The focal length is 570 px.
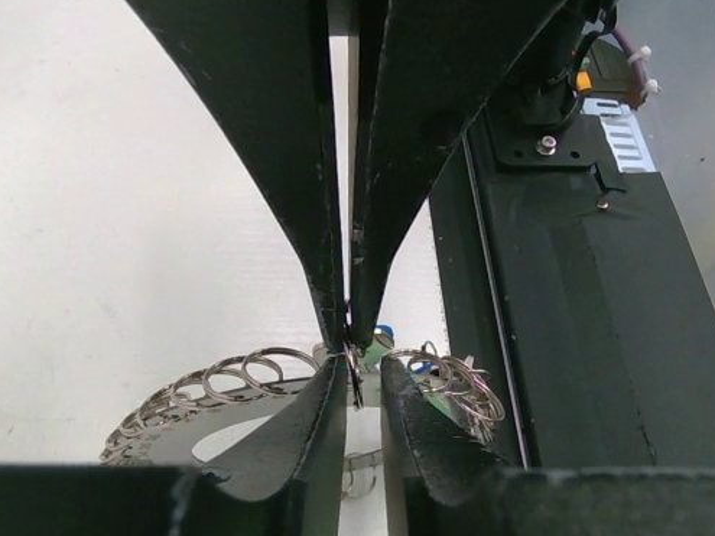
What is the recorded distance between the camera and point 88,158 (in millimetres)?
358

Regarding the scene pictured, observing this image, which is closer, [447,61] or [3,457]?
[447,61]

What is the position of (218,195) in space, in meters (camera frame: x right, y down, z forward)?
(-0.085, -0.044, 0.352)

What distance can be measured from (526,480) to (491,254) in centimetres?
33.0

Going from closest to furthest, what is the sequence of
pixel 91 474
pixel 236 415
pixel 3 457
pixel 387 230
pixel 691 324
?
pixel 91 474 < pixel 387 230 < pixel 236 415 < pixel 3 457 < pixel 691 324

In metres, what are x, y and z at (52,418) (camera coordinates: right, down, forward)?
(-0.149, 0.074, 0.274)

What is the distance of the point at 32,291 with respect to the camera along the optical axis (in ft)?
1.011

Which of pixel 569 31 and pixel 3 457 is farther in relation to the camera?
pixel 569 31

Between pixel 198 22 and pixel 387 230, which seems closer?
pixel 198 22

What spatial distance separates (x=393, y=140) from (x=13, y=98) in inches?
14.79

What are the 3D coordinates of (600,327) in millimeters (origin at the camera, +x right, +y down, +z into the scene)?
(142, 35, 326)

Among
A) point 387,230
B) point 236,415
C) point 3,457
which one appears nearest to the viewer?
point 387,230

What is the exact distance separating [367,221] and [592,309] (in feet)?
0.857

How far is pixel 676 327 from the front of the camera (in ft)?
1.081

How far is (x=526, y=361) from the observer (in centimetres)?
31.2

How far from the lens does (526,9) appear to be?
69 millimetres

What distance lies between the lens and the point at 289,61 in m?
0.078

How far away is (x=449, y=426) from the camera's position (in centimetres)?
9.4

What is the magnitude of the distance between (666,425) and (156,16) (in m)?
0.319

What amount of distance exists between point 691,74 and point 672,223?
158 millimetres

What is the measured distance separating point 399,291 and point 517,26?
26.3 centimetres

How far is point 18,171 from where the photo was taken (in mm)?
348

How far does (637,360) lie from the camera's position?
1.037 feet
